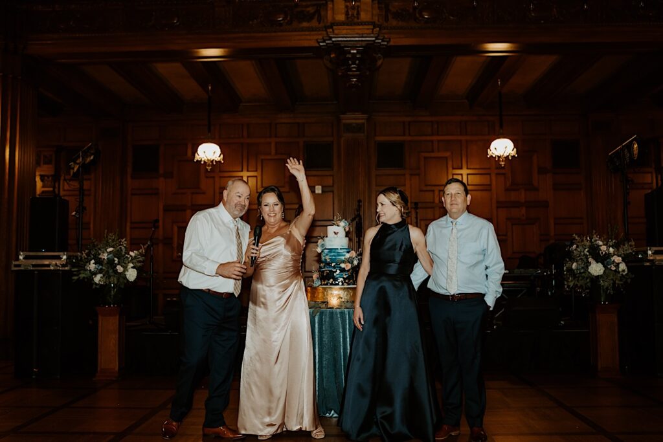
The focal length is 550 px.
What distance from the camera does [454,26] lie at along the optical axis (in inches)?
274

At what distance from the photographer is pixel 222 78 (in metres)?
8.77

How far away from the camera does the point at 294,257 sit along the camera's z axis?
3506mm

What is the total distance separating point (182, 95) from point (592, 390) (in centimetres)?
814

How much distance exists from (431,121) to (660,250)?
527 centimetres

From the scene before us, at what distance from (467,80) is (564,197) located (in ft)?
10.0

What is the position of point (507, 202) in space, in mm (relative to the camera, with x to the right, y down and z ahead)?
(3304, -352, 10266)

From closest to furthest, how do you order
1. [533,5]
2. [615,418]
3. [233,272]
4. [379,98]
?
[233,272] → [615,418] → [533,5] → [379,98]

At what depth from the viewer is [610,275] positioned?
5.75 metres

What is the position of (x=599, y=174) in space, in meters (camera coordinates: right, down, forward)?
(4.97, -0.87, 10.18)

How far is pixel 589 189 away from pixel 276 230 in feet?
28.1

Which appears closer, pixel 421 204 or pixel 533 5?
pixel 533 5

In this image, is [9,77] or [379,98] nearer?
[9,77]

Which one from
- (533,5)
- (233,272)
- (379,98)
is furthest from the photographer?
(379,98)

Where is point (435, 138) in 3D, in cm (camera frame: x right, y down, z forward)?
(196, -155, 1035)

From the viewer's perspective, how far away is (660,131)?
33.7ft

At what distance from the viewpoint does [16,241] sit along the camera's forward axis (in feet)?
22.6

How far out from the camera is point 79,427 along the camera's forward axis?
3863 mm

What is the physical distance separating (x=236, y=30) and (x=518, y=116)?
19.2ft

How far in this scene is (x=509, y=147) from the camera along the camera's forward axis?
900cm

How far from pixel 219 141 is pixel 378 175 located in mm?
3102

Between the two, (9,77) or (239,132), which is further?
(239,132)

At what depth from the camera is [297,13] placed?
23.0 ft
